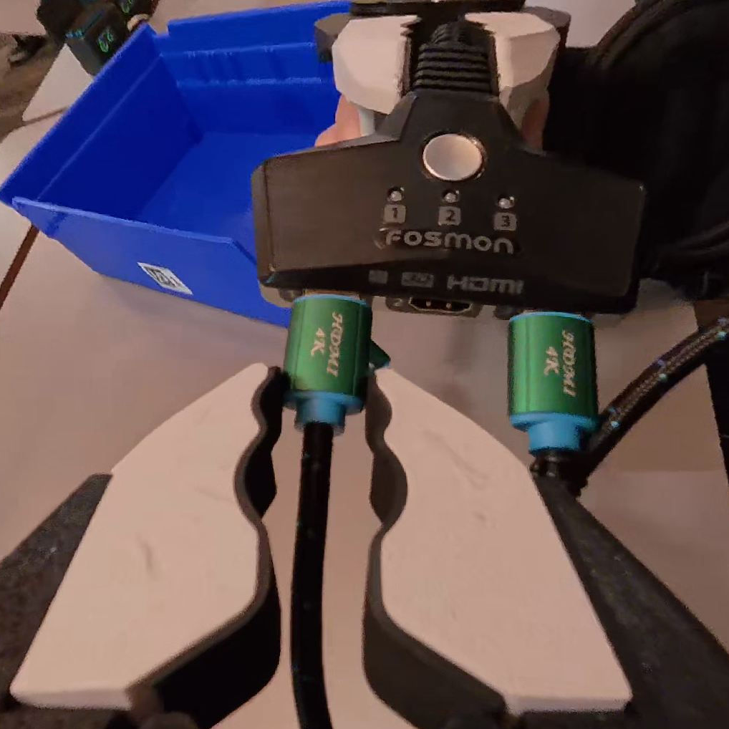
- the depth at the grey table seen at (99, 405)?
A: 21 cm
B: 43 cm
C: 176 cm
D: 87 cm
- B: 43 cm
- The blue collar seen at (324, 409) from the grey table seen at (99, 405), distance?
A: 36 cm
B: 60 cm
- A: 36 cm
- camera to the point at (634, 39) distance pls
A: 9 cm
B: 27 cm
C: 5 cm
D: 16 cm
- B: 27 cm
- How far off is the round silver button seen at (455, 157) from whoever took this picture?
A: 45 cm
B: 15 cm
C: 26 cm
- B: 15 cm
